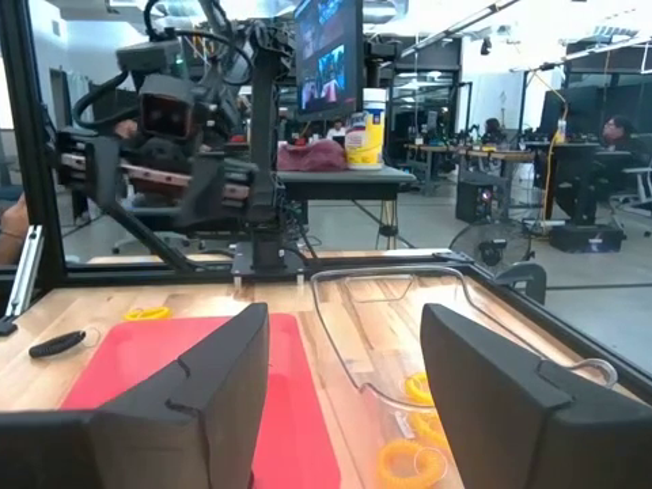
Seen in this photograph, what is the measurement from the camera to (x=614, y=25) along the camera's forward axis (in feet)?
15.603

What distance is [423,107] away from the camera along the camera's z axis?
5340mm

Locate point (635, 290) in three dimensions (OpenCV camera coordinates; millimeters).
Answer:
(2152, 317, 3132)

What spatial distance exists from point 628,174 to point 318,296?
4.226 metres

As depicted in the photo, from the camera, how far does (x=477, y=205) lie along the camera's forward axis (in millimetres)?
4721

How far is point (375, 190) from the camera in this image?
109.8 cm

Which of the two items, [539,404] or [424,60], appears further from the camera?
[424,60]

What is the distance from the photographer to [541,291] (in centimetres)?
72.9

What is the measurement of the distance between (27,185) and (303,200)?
0.566 metres

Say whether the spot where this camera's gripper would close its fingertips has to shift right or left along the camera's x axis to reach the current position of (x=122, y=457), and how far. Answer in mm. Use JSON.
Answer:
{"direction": "left", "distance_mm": 23}

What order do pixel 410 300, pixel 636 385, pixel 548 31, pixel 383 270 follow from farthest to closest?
pixel 548 31
pixel 383 270
pixel 410 300
pixel 636 385

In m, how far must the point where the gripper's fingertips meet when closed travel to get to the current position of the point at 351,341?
0.451

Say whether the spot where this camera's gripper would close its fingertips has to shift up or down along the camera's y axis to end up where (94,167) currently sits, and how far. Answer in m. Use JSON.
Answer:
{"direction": "up", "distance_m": 0.087}

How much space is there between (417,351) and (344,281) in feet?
0.833

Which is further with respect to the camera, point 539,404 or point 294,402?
point 294,402

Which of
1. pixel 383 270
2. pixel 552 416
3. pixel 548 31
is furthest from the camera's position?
pixel 548 31

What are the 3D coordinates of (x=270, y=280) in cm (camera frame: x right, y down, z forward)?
(-9.4, 6.1, 74.1)

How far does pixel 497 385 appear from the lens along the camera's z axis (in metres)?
0.073

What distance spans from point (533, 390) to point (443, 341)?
28mm

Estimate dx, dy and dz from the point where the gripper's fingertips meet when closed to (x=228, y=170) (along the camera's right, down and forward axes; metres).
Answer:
(-0.102, -0.092, 0.320)

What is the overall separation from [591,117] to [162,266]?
4.618m

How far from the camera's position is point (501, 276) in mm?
718

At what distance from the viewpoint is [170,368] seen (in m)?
0.069

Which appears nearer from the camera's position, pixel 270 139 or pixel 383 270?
pixel 270 139

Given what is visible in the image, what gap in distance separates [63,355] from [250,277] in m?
0.305

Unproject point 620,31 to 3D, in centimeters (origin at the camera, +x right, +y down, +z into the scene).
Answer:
(309.9, -224.3, 474.8)

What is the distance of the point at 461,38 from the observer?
5.172 meters
